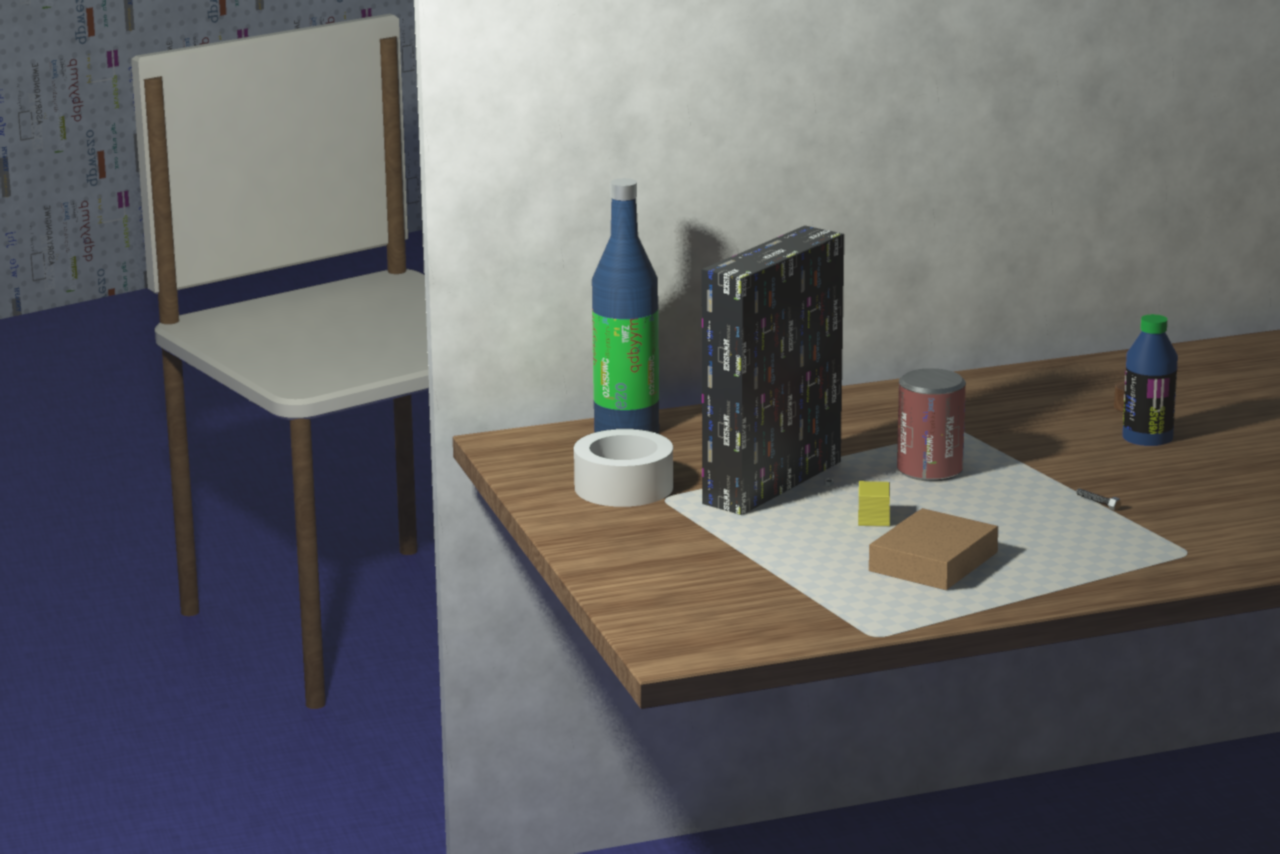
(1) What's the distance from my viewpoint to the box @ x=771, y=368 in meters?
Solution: around 3.23 meters
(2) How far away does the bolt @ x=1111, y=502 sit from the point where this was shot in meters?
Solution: around 3.25 meters
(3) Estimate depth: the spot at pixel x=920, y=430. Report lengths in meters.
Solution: around 3.31 meters
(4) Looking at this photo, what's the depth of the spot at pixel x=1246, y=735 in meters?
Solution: around 4.06 meters
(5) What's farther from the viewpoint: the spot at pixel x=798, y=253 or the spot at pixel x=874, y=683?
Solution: the spot at pixel x=874, y=683
